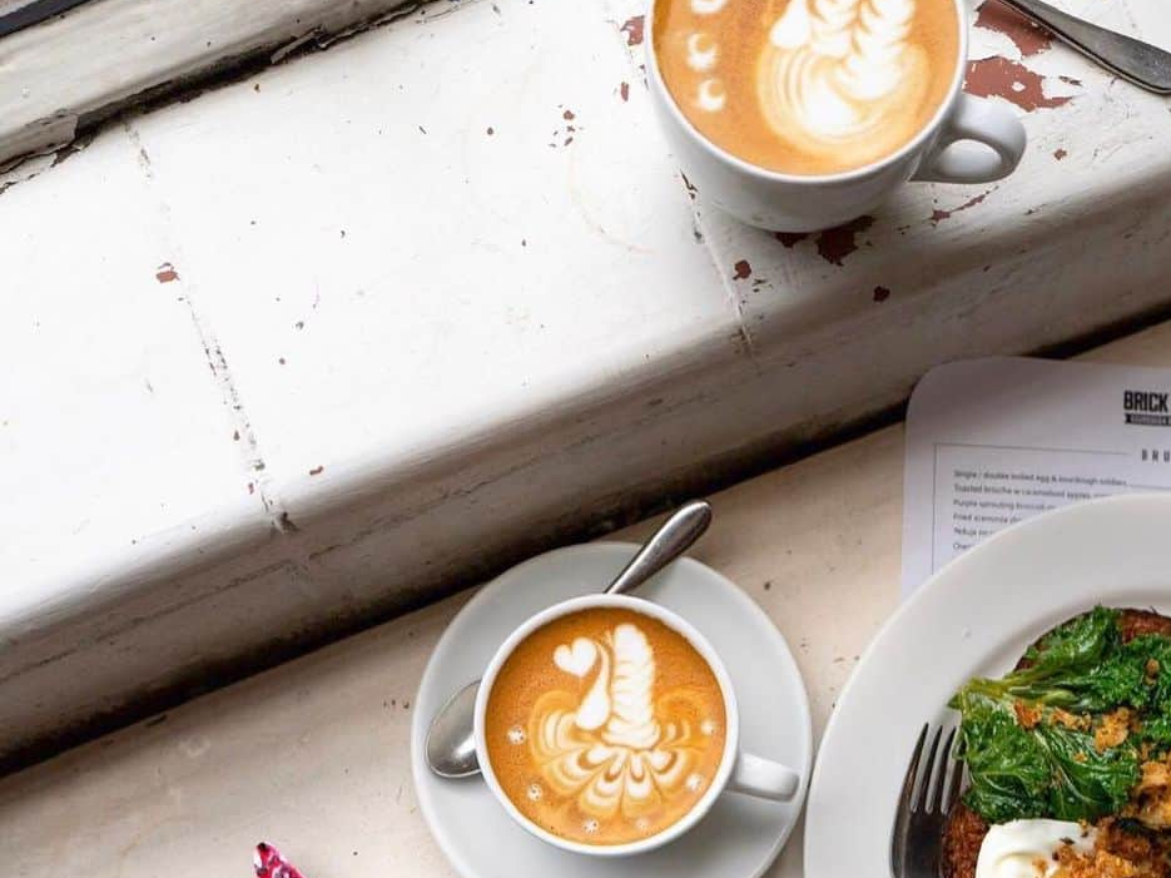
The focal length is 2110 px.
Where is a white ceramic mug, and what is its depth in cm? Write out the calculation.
Location: (858, 189)
Edge pixels: (669, 142), (1020, 125)
Apparent span = sqrt((1020 - 669)^2 + (142 - 125)^2) = 351 px
Physical span ≈ 11.3 cm
Depth = focal length * physical span / apparent span = 2110 * 11.3 / 351 = 67.9 cm
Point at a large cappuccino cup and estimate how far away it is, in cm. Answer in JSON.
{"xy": [814, 63], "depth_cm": 68.1}
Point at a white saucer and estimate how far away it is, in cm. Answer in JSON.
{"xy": [645, 877], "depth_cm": 79.9}
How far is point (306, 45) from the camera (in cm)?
74.8
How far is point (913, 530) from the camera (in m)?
0.836
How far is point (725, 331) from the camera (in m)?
0.742
